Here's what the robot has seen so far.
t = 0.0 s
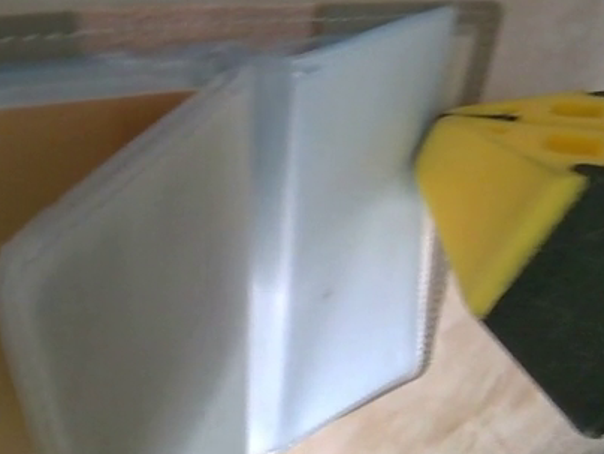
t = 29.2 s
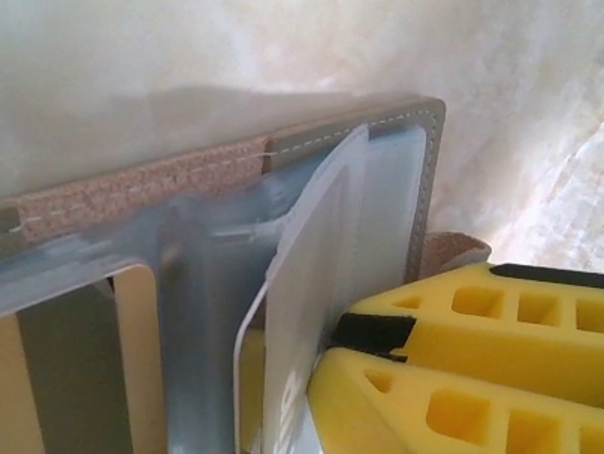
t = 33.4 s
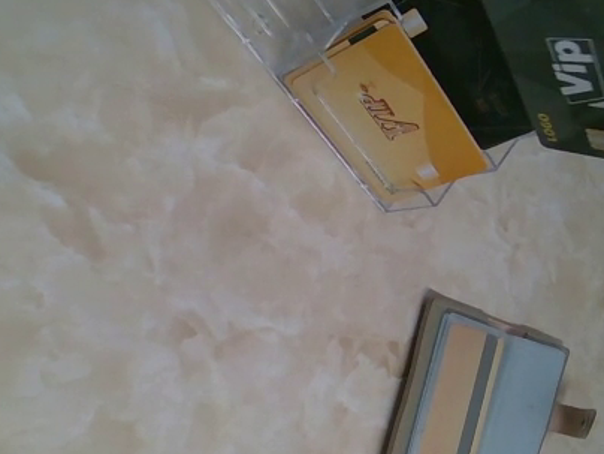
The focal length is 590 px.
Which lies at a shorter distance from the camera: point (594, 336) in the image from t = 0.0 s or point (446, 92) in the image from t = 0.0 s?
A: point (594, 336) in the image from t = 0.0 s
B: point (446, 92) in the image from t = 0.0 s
A
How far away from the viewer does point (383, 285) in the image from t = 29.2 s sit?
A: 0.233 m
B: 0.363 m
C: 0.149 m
C
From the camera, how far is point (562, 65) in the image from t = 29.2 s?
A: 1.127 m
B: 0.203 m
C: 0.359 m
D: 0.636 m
B
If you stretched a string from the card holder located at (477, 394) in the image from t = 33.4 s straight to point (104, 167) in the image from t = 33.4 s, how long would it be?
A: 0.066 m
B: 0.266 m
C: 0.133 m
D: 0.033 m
B
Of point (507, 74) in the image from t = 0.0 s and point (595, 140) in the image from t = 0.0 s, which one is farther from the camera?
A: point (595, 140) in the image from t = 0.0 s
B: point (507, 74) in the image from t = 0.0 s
B
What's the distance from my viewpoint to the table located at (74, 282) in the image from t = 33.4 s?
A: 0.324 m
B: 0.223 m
B
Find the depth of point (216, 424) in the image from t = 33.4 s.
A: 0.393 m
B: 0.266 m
B
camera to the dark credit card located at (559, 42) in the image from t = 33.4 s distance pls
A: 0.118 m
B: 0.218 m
B
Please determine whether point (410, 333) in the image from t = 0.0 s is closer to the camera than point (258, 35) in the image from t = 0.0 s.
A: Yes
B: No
B
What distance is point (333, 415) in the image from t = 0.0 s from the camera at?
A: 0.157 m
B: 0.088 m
A
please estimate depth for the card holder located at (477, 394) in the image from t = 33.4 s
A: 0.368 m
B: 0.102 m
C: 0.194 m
A
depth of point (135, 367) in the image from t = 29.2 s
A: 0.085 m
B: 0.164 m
A
